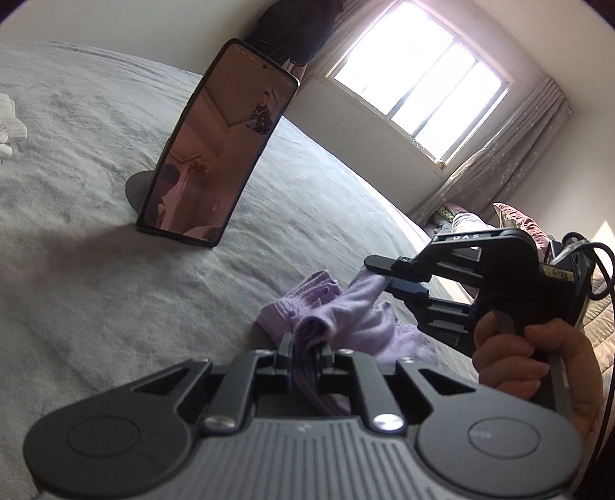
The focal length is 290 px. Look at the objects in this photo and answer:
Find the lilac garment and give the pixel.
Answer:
(348, 319)

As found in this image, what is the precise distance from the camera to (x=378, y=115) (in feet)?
7.30

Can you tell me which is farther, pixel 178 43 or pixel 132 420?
pixel 178 43

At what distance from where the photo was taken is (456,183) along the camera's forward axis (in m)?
2.12

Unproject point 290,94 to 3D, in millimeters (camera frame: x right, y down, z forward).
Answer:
(-11, -146, 206)

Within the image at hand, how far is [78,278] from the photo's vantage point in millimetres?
123

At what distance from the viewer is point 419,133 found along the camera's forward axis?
7.662 feet

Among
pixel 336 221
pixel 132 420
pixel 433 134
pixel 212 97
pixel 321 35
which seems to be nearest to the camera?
pixel 132 420

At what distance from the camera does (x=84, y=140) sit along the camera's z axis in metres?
0.20

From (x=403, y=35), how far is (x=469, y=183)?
1.56 m

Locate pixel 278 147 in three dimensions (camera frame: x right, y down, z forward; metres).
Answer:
(-0.066, -0.320, 0.699)

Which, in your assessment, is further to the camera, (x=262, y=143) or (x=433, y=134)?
(x=433, y=134)

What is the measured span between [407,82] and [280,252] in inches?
106.97

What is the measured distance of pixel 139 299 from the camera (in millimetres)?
146

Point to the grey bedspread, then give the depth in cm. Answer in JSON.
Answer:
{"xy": [115, 289], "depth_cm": 13.8}

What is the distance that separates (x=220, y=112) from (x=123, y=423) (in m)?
0.20

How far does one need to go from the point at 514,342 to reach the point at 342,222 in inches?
17.07

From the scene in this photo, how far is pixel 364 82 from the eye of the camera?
87.33 inches

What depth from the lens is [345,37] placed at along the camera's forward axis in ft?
6.25
